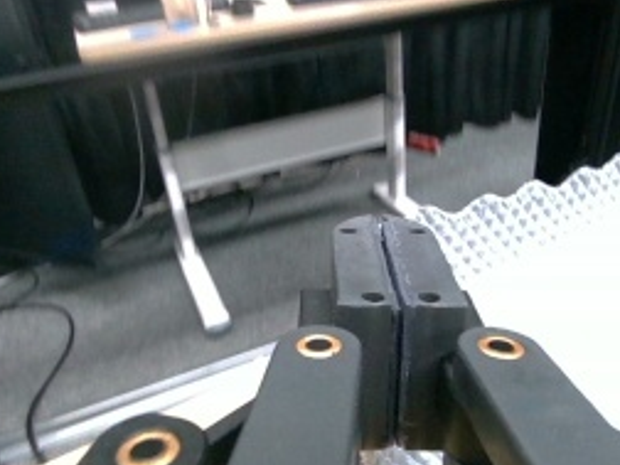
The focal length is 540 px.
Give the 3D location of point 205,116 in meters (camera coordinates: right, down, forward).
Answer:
(-0.364, -0.405, 1.882)

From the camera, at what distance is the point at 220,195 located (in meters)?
2.05

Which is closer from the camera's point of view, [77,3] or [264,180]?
[77,3]

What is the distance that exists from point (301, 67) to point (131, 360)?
117.6 centimetres

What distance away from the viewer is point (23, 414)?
121.7 cm

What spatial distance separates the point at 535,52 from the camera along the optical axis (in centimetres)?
231.8

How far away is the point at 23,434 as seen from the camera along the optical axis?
1166 mm

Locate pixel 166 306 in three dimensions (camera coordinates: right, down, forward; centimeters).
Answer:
(-40.3, 20.8, 151.5)

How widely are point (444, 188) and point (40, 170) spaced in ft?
4.33

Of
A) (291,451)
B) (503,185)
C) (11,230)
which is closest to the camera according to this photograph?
(291,451)

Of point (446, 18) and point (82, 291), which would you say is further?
point (82, 291)

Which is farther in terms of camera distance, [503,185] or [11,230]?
[503,185]

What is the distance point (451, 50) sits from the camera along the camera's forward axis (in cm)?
213.5

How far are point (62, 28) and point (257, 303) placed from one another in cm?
101.6

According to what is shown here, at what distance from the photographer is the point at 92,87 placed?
846 mm

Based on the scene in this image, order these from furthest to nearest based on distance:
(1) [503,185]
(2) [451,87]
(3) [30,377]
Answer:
1. (2) [451,87]
2. (1) [503,185]
3. (3) [30,377]

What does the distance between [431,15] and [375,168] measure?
3.735 ft

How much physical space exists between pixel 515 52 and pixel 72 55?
1.75 meters

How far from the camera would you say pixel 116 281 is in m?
1.64

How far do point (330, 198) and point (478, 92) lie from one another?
873 mm

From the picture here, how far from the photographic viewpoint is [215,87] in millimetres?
1856

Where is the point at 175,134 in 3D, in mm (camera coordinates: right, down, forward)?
(-439, -324, 1769)

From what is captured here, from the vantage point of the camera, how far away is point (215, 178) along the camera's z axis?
160.5cm
